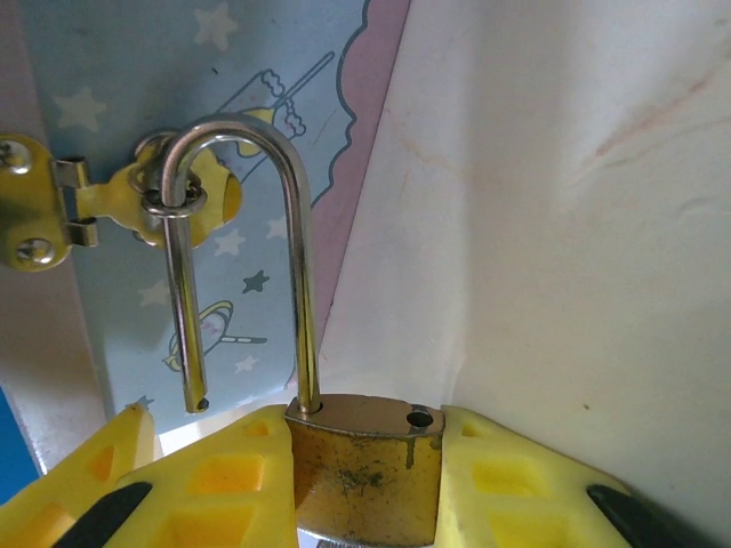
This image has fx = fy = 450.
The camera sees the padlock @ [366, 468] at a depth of 79 millimetres.
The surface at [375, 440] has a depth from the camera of 79 millimetres.
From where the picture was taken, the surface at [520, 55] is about 69 millimetres away.
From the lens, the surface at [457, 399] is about 94 millimetres away.
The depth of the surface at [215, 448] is 74 millimetres.
